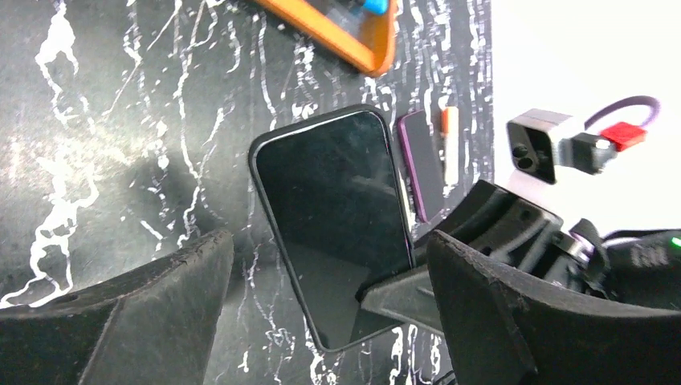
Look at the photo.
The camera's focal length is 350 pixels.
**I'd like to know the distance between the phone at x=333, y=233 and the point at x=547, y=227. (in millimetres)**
125mm

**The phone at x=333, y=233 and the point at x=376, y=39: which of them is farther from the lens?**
The point at x=376, y=39

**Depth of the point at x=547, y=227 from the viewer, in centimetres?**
20.1cm

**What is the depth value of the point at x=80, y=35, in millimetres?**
195mm

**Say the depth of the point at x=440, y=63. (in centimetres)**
53.9cm

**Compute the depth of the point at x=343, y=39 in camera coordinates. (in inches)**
13.0in

